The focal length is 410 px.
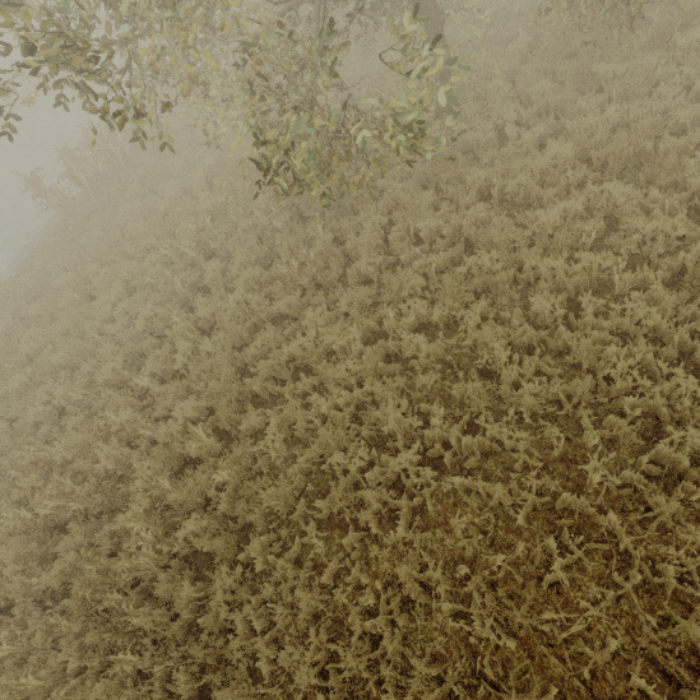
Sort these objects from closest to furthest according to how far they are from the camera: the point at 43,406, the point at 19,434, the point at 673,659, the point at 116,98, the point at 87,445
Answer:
the point at 673,659 → the point at 116,98 → the point at 87,445 → the point at 19,434 → the point at 43,406

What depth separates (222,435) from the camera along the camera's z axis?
22.6ft

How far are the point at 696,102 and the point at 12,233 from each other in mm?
22702

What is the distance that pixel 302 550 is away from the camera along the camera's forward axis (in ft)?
17.7

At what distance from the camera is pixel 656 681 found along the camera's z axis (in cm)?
371

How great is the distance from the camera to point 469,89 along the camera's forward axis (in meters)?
8.61

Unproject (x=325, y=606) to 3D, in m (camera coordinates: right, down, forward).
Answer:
(-0.29, 3.03, 4.96)

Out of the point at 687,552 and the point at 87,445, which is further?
the point at 87,445

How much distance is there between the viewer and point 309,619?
4607 millimetres

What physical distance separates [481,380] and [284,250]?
4.53 meters

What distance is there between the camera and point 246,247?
8.57m

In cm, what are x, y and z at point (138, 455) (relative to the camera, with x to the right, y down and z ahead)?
(-361, 179, 698)

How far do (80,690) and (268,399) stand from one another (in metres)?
4.33

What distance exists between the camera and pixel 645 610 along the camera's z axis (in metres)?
3.96

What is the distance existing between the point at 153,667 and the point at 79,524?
102 inches

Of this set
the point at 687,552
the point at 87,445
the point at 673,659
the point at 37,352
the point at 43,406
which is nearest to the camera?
the point at 673,659

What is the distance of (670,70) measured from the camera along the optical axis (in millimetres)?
7293

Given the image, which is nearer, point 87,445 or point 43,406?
point 87,445

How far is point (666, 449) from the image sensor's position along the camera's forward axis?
168 inches

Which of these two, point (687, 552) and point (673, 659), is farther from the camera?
point (687, 552)

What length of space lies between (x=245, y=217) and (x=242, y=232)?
38cm

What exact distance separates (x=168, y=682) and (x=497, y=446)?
4.96m
